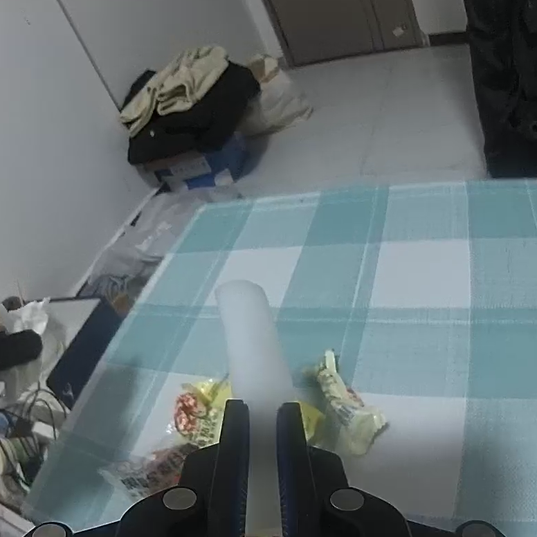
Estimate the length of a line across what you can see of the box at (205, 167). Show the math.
True span ≈ 32.5 cm
Edge pixels: (162, 182), (248, 153)
Apparent span = sqrt((248 - 162)^2 + (182 - 153)^2) = 91 px
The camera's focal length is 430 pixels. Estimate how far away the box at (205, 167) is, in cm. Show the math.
Distance from the camera = focal length * true span / apparent span = 430 * 32.5 / 91 = 153.6 cm
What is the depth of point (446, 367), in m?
0.241
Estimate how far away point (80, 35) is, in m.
1.084
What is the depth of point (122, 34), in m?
1.243
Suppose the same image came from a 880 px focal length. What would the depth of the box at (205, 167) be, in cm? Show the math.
Distance from the camera = focal length * true span / apparent span = 880 * 32.5 / 91 = 314.3 cm
